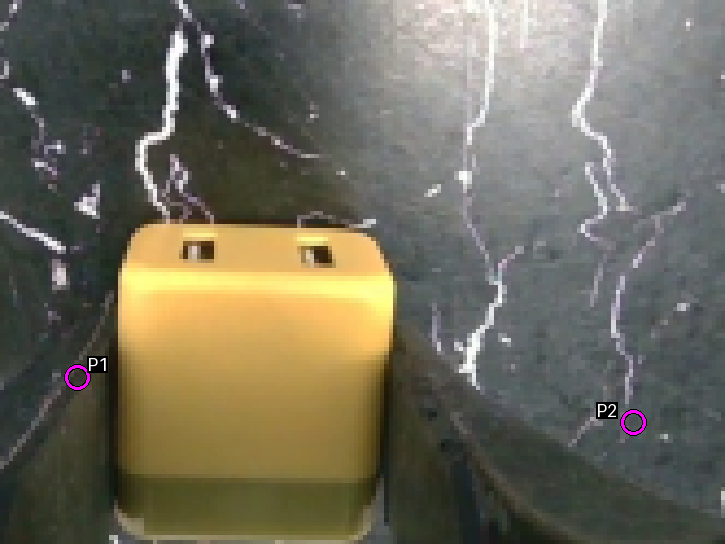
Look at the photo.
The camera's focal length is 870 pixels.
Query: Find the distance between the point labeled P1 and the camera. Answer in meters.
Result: Roughly 0.109m.
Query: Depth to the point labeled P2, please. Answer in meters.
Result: Roughly 0.184m.
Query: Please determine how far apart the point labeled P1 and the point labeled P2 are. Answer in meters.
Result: Roughly 0.119m.
